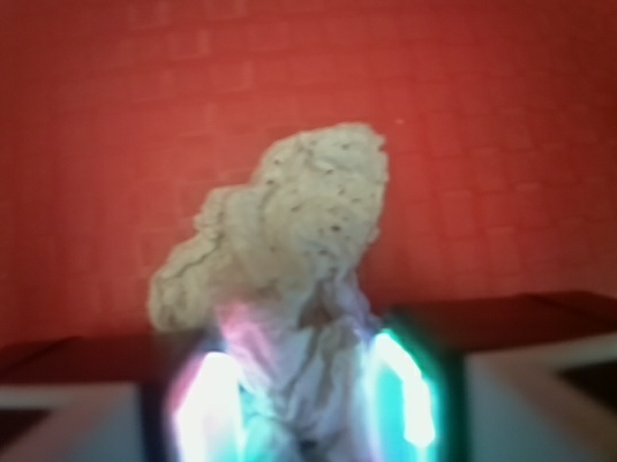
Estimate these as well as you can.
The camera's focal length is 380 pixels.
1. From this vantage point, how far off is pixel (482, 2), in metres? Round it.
about 0.08 m
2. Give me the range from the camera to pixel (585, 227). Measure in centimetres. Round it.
about 8 cm
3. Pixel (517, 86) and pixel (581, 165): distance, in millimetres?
about 22 mm
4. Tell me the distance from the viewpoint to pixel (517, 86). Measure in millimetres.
about 80 mm
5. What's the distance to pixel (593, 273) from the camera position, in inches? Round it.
about 3 in
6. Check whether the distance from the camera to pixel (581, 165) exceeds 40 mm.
yes
